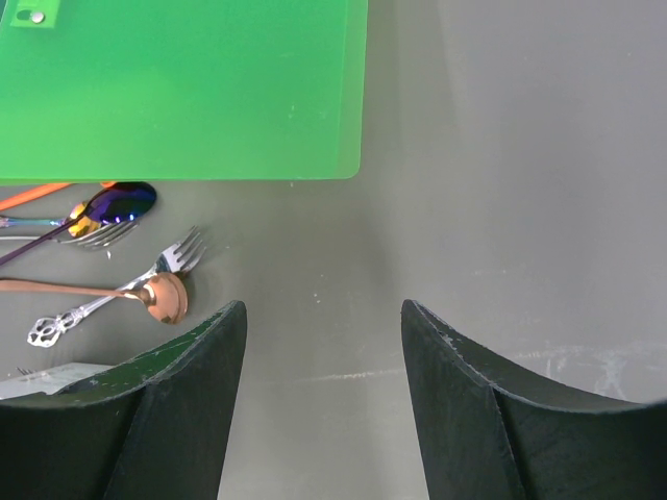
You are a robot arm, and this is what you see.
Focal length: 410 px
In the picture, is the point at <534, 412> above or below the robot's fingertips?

below

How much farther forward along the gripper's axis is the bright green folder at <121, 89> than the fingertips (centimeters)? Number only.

14.9

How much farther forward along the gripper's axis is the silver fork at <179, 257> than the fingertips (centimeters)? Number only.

12.2

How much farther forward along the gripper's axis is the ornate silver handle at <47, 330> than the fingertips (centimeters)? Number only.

9.4

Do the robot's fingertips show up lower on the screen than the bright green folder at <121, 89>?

yep

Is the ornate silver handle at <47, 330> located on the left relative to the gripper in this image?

yep

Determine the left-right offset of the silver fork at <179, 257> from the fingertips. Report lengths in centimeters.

11.6 left

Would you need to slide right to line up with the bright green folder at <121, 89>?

nope

